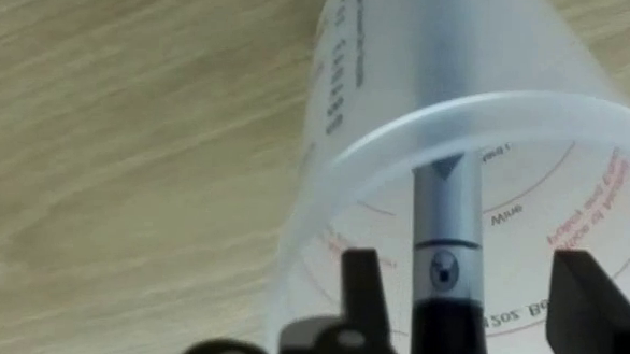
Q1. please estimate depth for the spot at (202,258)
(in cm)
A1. 28.3 cm

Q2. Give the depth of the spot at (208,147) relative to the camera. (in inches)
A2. 9.9 in

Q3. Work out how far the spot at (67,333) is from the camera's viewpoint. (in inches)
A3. 12.0 in

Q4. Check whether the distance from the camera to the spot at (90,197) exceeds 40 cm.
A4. Nope

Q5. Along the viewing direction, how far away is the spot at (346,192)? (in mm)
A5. 141 mm

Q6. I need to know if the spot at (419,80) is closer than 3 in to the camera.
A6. Nope

